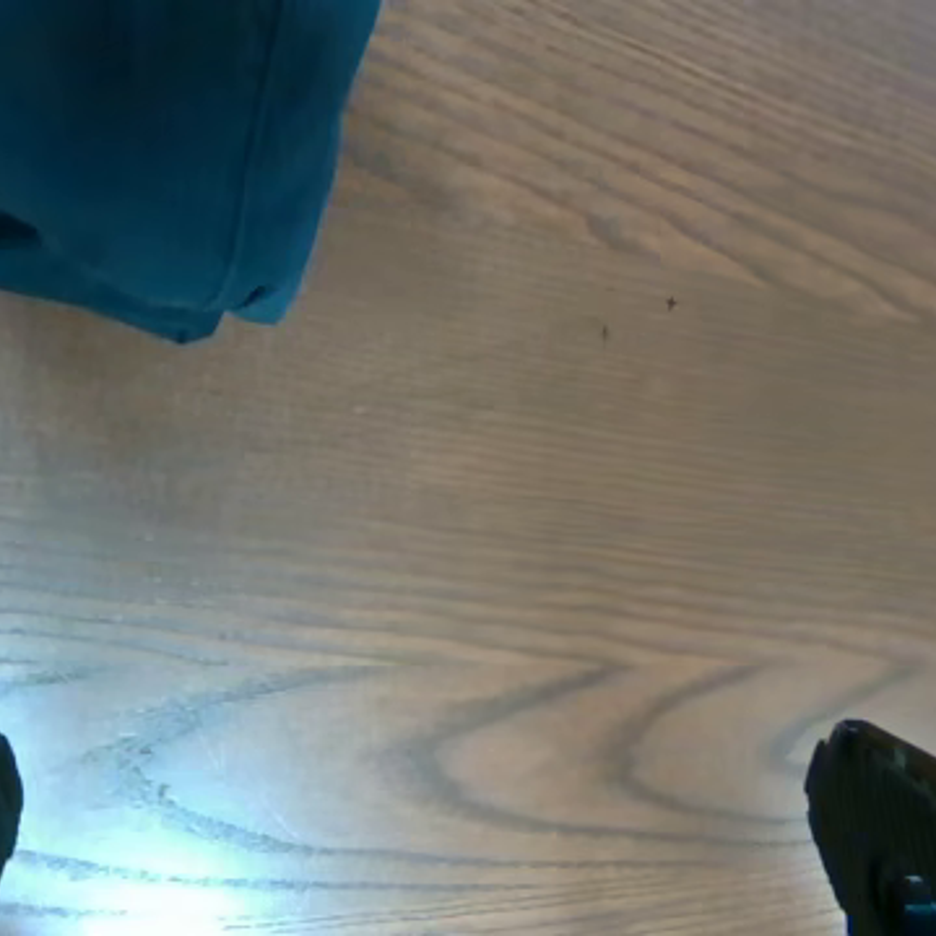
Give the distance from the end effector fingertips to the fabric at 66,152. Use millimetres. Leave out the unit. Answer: 174
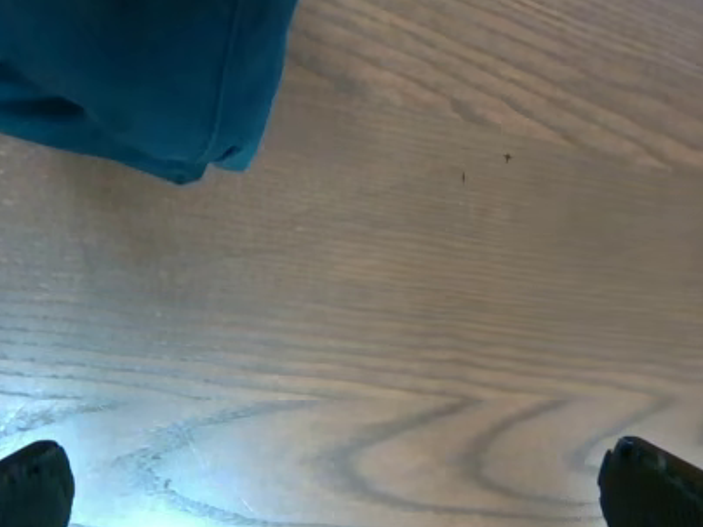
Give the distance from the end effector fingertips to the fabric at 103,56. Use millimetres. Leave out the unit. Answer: 174
